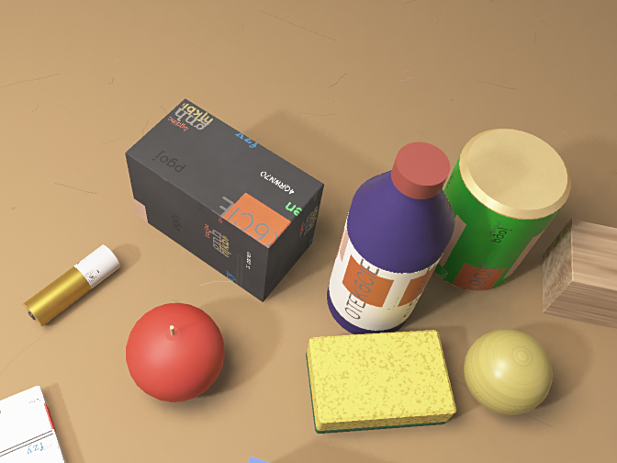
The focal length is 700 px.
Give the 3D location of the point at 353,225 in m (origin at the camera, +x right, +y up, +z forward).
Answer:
(0.027, 0.004, 0.421)

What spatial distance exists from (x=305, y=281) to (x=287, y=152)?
0.405 ft

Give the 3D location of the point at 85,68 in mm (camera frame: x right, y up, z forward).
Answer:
(-201, 148, 621)

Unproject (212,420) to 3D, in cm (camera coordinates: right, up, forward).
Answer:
(-6.5, -12.7, 46.7)

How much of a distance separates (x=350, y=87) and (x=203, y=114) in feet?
0.610

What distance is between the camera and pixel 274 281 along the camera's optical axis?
513 mm

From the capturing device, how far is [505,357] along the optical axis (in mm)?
454

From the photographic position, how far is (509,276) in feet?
1.762

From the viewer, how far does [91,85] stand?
611 millimetres

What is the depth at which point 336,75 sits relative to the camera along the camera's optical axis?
64.6 cm

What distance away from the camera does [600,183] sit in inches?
24.01

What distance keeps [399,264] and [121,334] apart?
0.209 m

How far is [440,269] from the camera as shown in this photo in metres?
0.534

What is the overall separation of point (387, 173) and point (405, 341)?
5.16 inches

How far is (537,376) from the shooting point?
1.484ft

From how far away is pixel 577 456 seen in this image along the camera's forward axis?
48.2cm
